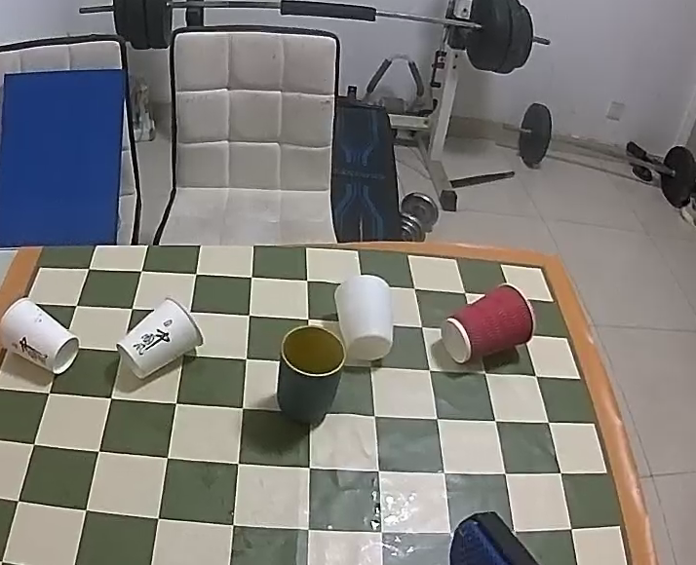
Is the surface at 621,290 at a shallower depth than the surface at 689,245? Yes
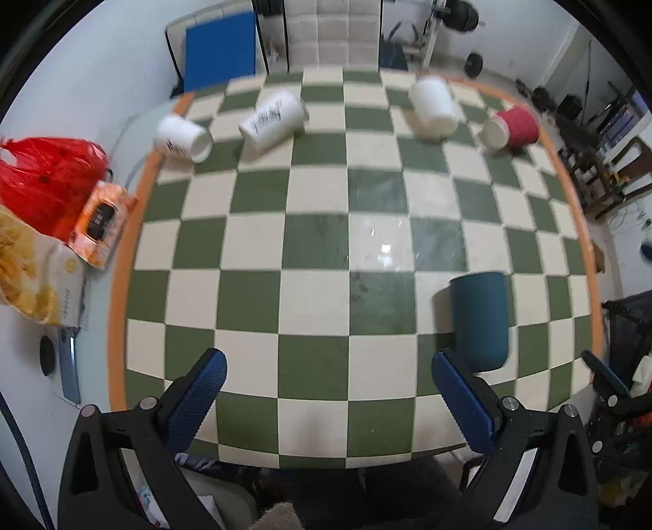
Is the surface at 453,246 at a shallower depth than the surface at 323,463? No
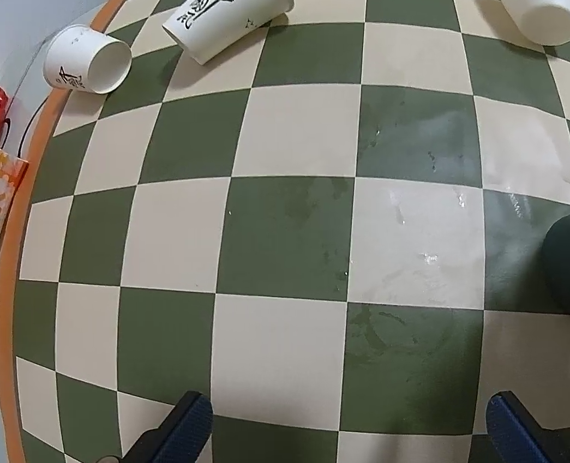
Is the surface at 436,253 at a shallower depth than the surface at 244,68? Yes
